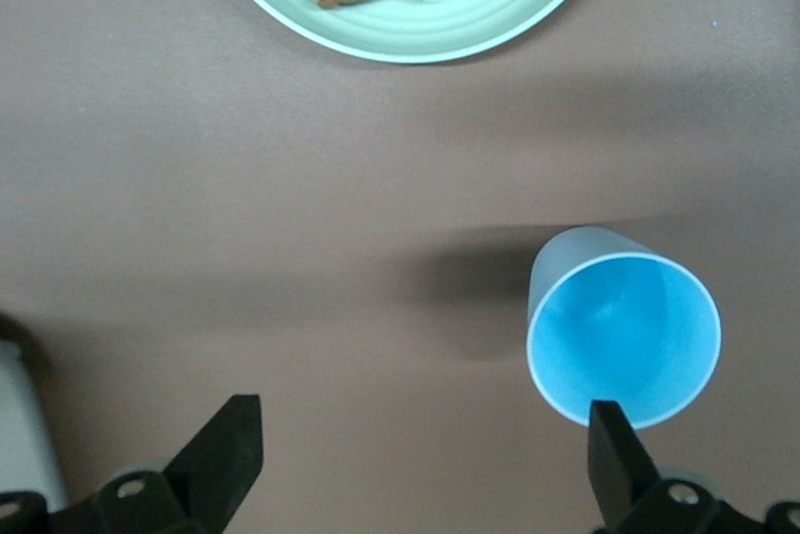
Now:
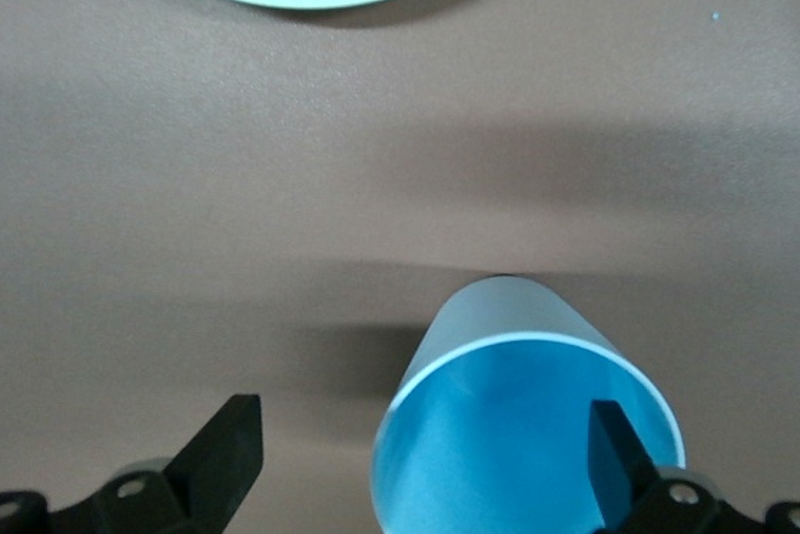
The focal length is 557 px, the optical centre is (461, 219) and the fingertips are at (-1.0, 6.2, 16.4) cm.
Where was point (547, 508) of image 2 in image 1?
[635, 376]
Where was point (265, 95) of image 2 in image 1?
[400, 118]
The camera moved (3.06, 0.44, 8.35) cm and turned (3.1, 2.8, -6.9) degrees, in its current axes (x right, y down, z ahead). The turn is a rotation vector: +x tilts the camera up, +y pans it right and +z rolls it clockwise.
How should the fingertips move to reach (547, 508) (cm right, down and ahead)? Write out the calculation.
Match in image 1: (635, 376)
Lens distortion: small
With the camera's turn undone = (635, 376) rotated by (-3.1, -2.8, 6.9) degrees = (587, 425)
Disparity in y = 425 - 508 = -83 px
Pixels from centre = 425 - 219 = 206 px
Depth = (focal length * move down - pixels from centre * move ahead) / disparity = (557 * 0.44 - 206 * 8.35) / (-83) = (245.08 - 1720.1) / (-83) = -1475.02 / (-83) = 17.8 cm
Right of the camera = (x - centre x) * depth / focal length = (547 - 461) * 17.8 / 557 = 2.7 cm
Down from the camera = (y - centre y) * depth / focal length = (508 - 219) * 17.8 / 557 = 9.2 cm
Offset = (right, down, depth) - fingertips = (2.7, 9.2, 17.8) - (-1.0, 6.2, 16.4) = (3.7, 3.0, 1.4) cm
Between the fingers? no
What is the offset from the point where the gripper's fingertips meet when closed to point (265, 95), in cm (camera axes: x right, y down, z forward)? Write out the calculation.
Match in image 1: (400, 118)
Lens distortion: small
With the camera's turn undone = (400, 118) rotated by (-3.1, -2.8, 6.9) degrees = (384, 140)
Disparity in x = 384 - 265 = 119 px
Pixels from centre = 384 - 461 = -77 px
Depth = (focal length * move right - pixels from centre * move ahead) / disparity = (557 * 3.06 - (-77) * 8.35) / 119 = (1704.42 - (-642.95)) / 119 = 2347.37 / 119 = 19.7 cm
Right of the camera = (x - centre x) * depth / focal length = (265 - 461) * 19.7 / 557 = -6.9 cm
Down from the camera = (y - centre y) * depth / focal length = (95 - 219) * 19.7 / 557 = -4.4 cm
Offset = (right, down, depth) - fingertips = (-6.9, -4.4, 19.7) - (-1.0, 6.2, 16.4) = (-5.9, -10.6, 3.3) cm
Between the fingers? no
